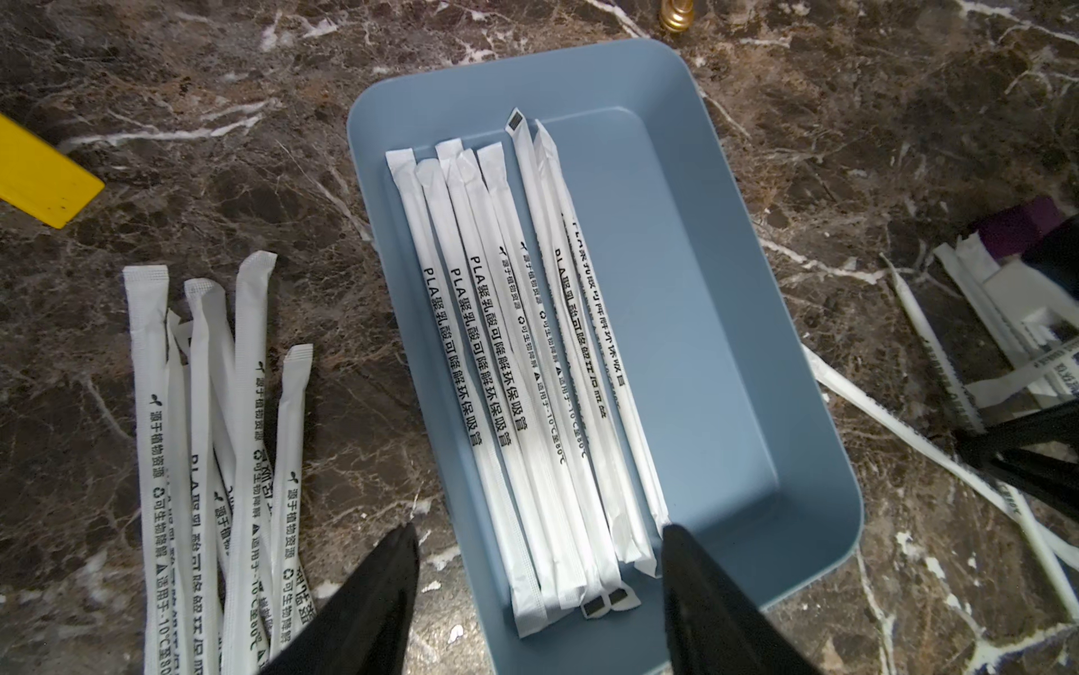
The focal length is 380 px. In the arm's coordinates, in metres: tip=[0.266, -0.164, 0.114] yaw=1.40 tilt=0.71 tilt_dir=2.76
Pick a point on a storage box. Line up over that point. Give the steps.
Storage box: at (701, 305)
Where the gripper would land: (496, 480)
Error right in the picture: about 0.125 m
Error up in the picture: about 0.092 m
Picture right, in the arm's axes = (cos(yaw), sin(yaw)) = (cos(1.40), sin(1.40)) = (0.170, 0.985)
Picture up, in the arm's axes = (-sin(yaw), cos(yaw)) = (-0.985, 0.170)
Move = error right * picture right + error up * picture up = 0.125 * (0.170, 0.985) + 0.092 * (-0.985, 0.170) = (-0.069, 0.139) m
Goal = tip + move = (0.266, -0.164) + (-0.069, 0.139) = (0.197, -0.025) m
Distance to move = sqrt((-0.069)^2 + 0.139^2) = 0.155 m
Lined up already (within 0.02 m)? 0.155 >= 0.02, so no
